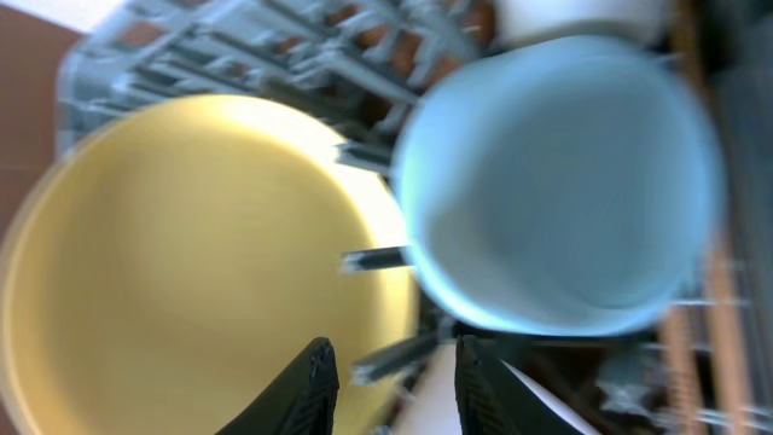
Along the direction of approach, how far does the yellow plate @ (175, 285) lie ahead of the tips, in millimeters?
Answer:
77 mm
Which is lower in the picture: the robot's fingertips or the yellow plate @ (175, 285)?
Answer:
the robot's fingertips
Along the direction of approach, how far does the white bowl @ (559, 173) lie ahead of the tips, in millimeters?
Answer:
43 mm
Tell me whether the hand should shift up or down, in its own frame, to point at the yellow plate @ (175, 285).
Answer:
down
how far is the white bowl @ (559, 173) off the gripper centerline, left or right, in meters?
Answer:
0.053 m to the right
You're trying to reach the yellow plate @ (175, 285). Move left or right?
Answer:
left
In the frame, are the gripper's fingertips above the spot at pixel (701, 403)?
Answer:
yes
